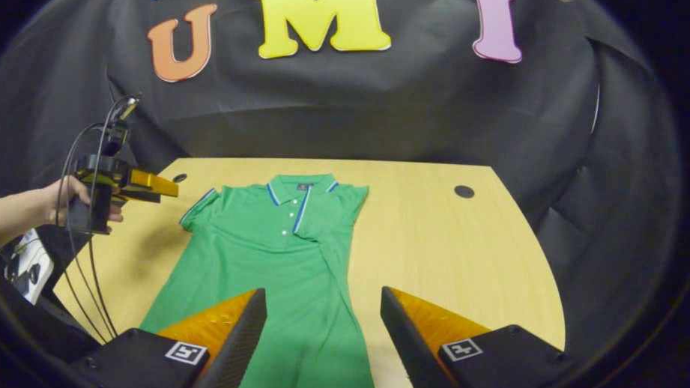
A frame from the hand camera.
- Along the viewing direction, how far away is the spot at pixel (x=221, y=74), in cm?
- Maybe 55.7 centimetres.
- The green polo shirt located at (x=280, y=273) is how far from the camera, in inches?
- It's 14.5 inches away.
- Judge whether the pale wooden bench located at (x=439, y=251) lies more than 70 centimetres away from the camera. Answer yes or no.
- No.
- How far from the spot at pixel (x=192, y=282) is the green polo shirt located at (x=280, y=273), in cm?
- Just about 16.3 centimetres.
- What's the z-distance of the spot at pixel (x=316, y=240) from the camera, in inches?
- Its depth is about 16.8 inches.
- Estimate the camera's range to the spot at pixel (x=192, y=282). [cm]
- The camera is 32.9 centimetres from the spot at pixel (x=192, y=282).
